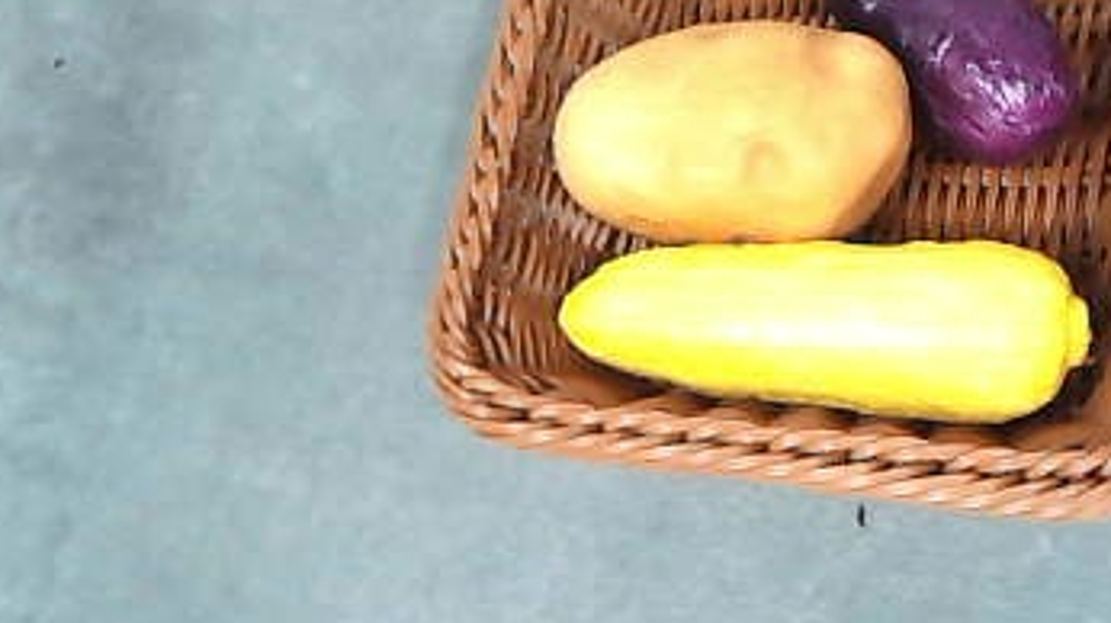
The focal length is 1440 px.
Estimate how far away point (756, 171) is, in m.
0.36
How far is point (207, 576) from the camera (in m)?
0.45
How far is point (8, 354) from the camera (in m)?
0.50
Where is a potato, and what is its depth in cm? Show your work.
Position in the image: (720, 133)
Endpoints: (553, 136), (910, 128)
Apparent size = sqrt((910 - 553)^2 + (136 - 128)^2) = 357 px
Actual size ≈ 9.0 cm
Distance = focal length * actual size / apparent size = 1440 * 9.0 / 357 = 36.3 cm
